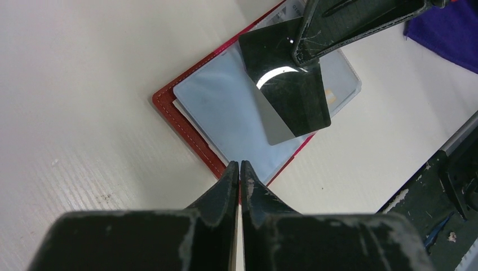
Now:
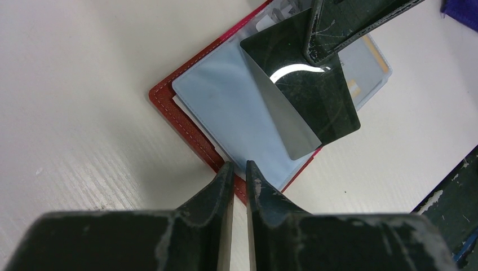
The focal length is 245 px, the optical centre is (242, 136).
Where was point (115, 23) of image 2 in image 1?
[124, 37]
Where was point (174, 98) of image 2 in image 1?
[174, 102]
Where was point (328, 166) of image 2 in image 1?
[307, 165]
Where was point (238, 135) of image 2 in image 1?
[228, 135]
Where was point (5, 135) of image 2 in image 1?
[27, 130]
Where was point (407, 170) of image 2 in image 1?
[377, 170]
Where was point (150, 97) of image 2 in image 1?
[153, 100]
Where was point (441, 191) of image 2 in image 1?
[407, 190]
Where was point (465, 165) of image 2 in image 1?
[428, 167]
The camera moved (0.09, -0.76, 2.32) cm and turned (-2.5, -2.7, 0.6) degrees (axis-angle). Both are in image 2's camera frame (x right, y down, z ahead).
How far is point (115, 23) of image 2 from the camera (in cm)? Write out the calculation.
Same point in image 1: (124, 37)
Lens distortion: small
Corrected for the turn = (124, 37) rotated by (2.5, 2.7, -0.6) degrees = (135, 28)
Disparity in x = 135 − 115 = 20 px
Pixels from centre = 135 − 242 = -107 px
Depth = (focal length × move right − pixels from centre × move ahead) ÷ disparity = (245 × 0.09 − (-107) × 2.32) ÷ 20 = (22.05 − (-248.24)) ÷ 20 = 270.29 ÷ 20 = 13.5 cm
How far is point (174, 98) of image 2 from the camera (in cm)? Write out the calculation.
Same point in image 1: (174, 102)
Lens distortion: small
Corrected for the turn = (174, 102) rotated by (2.5, 2.7, -0.6) degrees = (185, 92)
Disparity in x = 185 − 174 = 11 px
Pixels from centre = 185 − 242 = -57 px
Depth = (focal length × move right − pixels from centre × move ahead) ÷ disparity = (245 × 0.09 − (-57) × 2.32) ÷ 11 = (22.05 − (-132.24)) ÷ 11 = 154.29 ÷ 11 = 14.0 cm
